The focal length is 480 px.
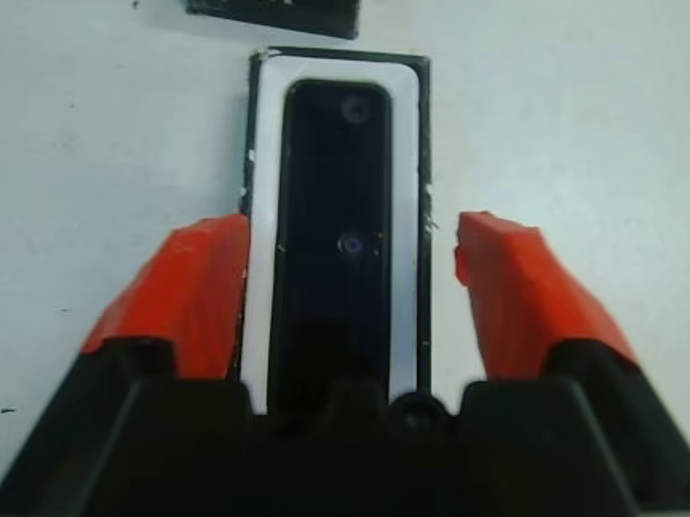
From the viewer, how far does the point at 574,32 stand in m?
0.162

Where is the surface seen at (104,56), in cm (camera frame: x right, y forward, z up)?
(-7.3, 14.7, 6.1)

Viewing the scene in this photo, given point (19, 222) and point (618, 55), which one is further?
point (618, 55)

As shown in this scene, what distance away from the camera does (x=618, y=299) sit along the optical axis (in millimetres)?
146

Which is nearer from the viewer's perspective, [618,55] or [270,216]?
[270,216]

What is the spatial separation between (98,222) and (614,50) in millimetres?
175

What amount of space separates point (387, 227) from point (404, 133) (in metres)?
0.026

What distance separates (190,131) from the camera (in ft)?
0.475

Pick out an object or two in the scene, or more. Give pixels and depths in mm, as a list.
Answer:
- shallow white-lined box (416, 200): 124 mm

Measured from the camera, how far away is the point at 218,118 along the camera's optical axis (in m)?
0.146

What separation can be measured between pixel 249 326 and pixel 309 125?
0.054 metres

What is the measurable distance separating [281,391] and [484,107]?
10.8 cm

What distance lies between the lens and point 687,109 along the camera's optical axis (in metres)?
0.160

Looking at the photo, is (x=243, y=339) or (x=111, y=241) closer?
(x=243, y=339)

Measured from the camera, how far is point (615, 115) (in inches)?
6.21

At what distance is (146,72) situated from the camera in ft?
0.483

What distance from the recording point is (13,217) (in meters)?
0.136

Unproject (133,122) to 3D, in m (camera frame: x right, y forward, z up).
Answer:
(-0.063, 0.144, 0.041)
